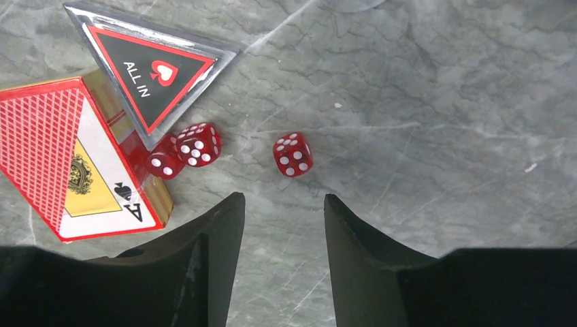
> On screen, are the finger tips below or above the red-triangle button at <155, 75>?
The finger tips appear below the red-triangle button at <155, 75> in the picture.
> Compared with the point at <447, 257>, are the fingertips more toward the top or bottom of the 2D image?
The fingertips are closer to the top edge than the point at <447, 257>.
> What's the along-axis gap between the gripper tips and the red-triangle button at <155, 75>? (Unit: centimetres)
About 4 cm along the axis.
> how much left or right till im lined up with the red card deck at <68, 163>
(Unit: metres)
Approximately 0.11 m to the left.
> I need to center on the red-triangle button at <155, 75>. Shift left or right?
From what I can see, left.
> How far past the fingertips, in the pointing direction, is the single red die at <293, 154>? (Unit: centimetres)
2 cm.
